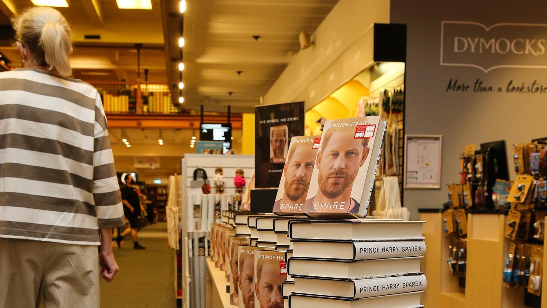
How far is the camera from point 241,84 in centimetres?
1168

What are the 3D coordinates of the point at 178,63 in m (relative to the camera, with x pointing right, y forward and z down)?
(-1.49, 8.98, -1.41)

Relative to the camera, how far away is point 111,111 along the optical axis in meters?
17.8

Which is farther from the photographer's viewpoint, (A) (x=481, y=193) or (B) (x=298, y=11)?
(B) (x=298, y=11)

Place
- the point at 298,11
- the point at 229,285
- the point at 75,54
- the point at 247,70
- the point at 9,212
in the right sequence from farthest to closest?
the point at 75,54, the point at 247,70, the point at 298,11, the point at 229,285, the point at 9,212

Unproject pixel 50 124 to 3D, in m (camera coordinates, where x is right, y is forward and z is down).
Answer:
(-0.69, 1.77, -0.09)

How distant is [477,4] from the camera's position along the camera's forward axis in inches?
187

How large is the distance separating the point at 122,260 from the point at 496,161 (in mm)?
7860

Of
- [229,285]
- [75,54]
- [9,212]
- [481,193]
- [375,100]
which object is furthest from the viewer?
[75,54]

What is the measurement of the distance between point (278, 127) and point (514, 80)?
9.85 ft

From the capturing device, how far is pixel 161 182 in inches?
1241

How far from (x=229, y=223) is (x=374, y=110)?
7.77 feet

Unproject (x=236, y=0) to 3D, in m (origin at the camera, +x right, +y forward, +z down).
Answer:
(-0.42, 6.44, -1.73)

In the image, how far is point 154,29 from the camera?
48.9ft

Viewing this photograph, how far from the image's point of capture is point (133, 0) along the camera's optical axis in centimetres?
1055

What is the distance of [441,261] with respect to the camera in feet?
14.7

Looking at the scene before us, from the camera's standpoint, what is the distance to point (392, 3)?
4.56 m

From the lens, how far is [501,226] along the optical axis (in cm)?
360

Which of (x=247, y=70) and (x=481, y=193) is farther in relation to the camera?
(x=247, y=70)

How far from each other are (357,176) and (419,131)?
11.4ft

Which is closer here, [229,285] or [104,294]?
[229,285]

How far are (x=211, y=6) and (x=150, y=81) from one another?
50.6 ft

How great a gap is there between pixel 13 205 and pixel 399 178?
138 inches
